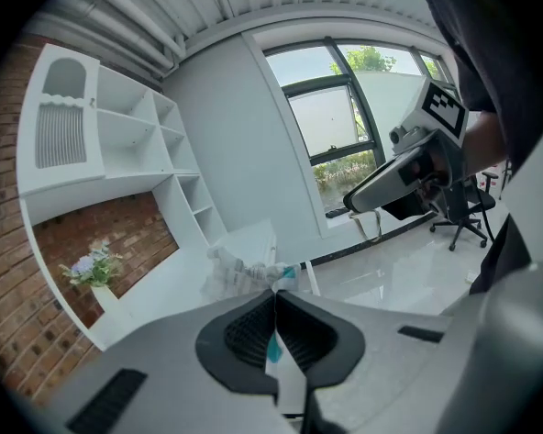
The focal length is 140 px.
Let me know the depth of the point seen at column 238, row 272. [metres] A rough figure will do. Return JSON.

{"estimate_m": 0.12}

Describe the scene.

A gripper's black fingers point into a bright room with a white shelving unit, a brick-patterned wall and a vase of flowers. Crumpled clear plastic lies on a white surface ahead. On the right, someone's arm is beside another device with a black-and-white marker, near a large window and an office chair.

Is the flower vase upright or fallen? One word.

Upright

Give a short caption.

Gripper facing white shelves and window

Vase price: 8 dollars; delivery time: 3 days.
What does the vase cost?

The vase costs 8 dollars.

